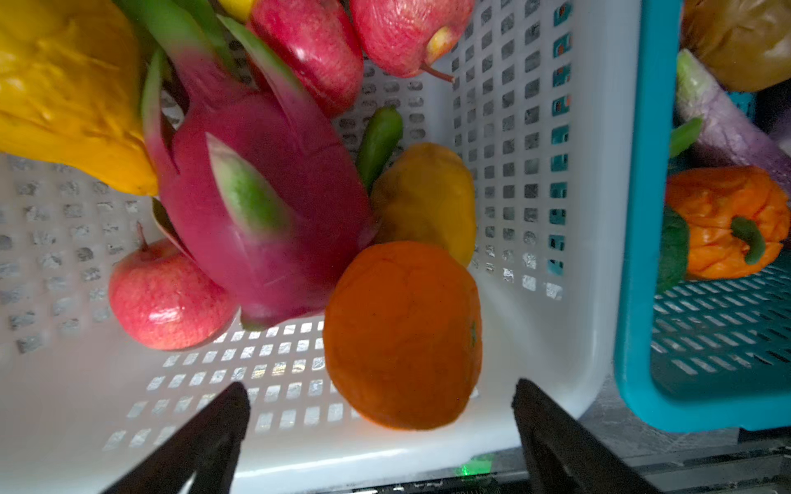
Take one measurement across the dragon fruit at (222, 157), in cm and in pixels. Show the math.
Actual size ~ 6.9 cm
Opposite edges: (160, 185), (322, 114)
Size in the image = sqrt((322 - 160)**2 + (185 - 114)**2) = 177 px
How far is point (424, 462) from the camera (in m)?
0.113
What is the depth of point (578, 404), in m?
0.114
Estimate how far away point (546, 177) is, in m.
0.120
